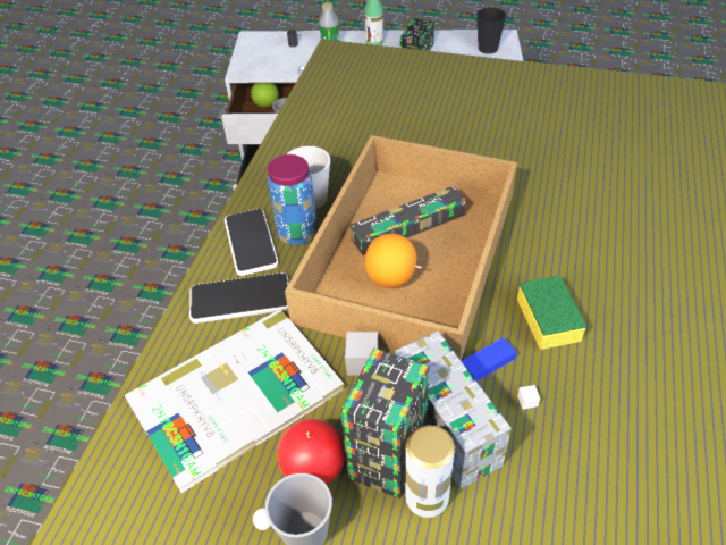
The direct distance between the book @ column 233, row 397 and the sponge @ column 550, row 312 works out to 46.3 centimeters.
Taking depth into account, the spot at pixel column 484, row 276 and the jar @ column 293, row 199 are 31.8 centimeters apart.
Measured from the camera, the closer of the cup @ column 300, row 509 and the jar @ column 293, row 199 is the cup.
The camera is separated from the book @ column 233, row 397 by 97.3 centimeters.
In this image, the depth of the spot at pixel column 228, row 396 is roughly 97.5 centimeters.
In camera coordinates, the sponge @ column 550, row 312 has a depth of 101.7 centimeters.
